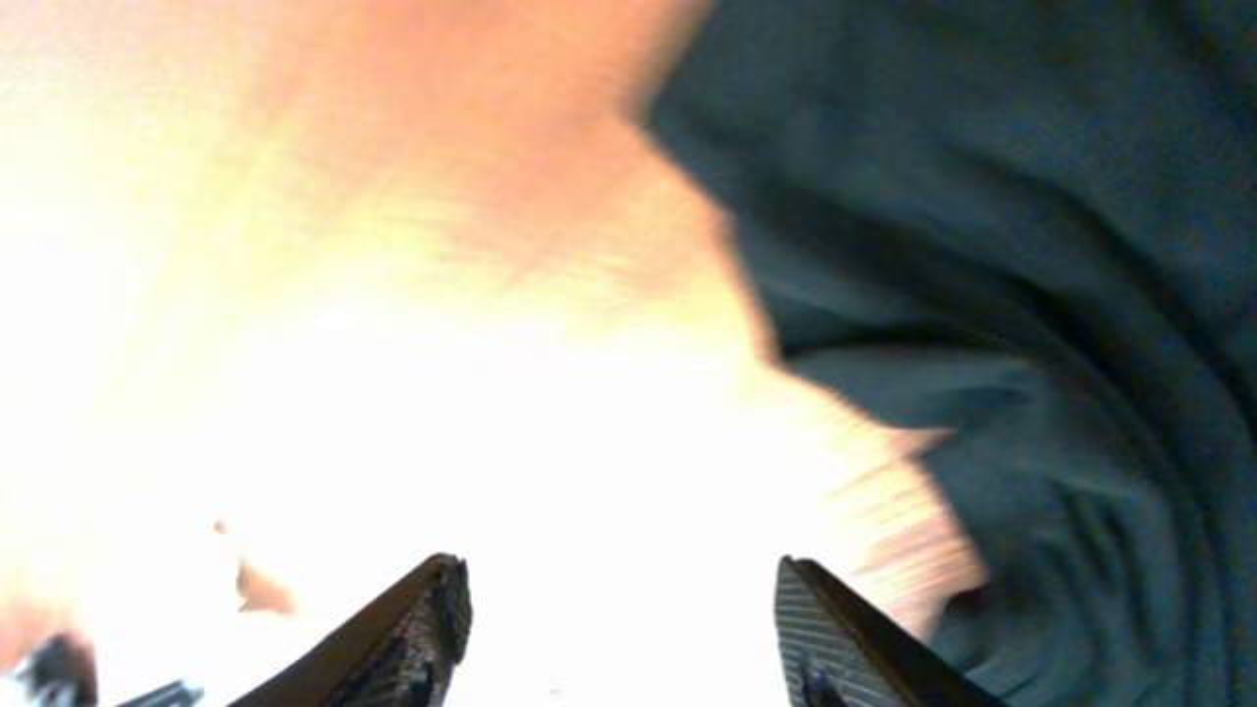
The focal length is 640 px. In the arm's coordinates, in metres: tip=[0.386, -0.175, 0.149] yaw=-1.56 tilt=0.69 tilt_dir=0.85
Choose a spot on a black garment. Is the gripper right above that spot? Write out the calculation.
Black garment: at (975, 158)
Spot straight below the gripper: (852, 455)
Gap right in the image: about 0.039 m
Gap up in the image: about 0.100 m
Image right, in the arm's axes = (cos(yaw), sin(yaw)) = (cos(-1.56), sin(-1.56)) = (0.011, -1.000)
Image up, in the arm's axes = (-sin(yaw), cos(yaw)) = (1.000, 0.011)
Move = gap right * image right + gap up * image up = 0.039 * (0.011, -1.000) + 0.100 * (1.000, 0.011) = (0.100, -0.038) m
New position = tip + move = (0.386, -0.175) + (0.100, -0.038) = (0.486, -0.213) m
Distance to move = sqrt(0.100^2 + (-0.038)^2) = 0.107 m
Lined up (within 0.02 m)? 0.107 >= 0.02, so no
